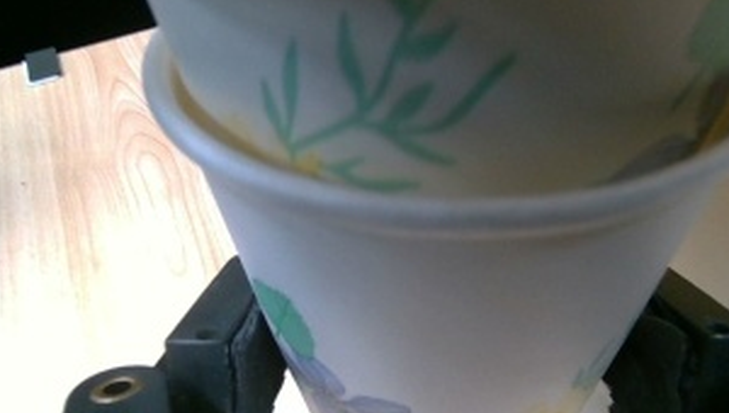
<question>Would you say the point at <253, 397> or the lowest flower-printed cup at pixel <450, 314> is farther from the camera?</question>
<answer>point at <253, 397></answer>
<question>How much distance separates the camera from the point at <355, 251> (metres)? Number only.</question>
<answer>0.046</answer>
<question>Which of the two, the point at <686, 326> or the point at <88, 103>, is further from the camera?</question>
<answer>point at <88, 103></answer>
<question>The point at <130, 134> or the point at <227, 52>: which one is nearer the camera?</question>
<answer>point at <227, 52></answer>
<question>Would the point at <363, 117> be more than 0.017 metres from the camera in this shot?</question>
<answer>Yes</answer>
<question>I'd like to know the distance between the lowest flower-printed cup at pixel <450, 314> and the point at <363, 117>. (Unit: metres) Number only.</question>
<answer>0.021</answer>
